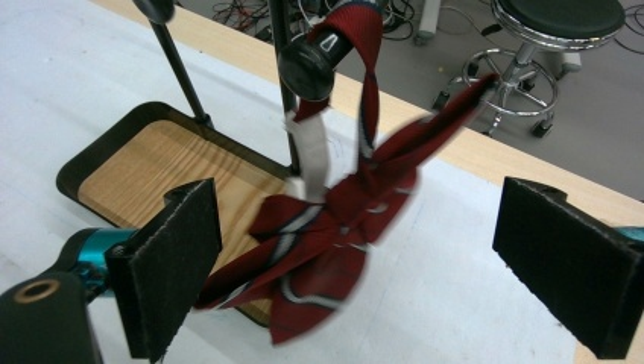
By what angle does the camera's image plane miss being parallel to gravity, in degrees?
59
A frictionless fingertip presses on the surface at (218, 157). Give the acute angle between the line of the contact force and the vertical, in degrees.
2
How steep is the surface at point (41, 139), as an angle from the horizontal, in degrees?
0
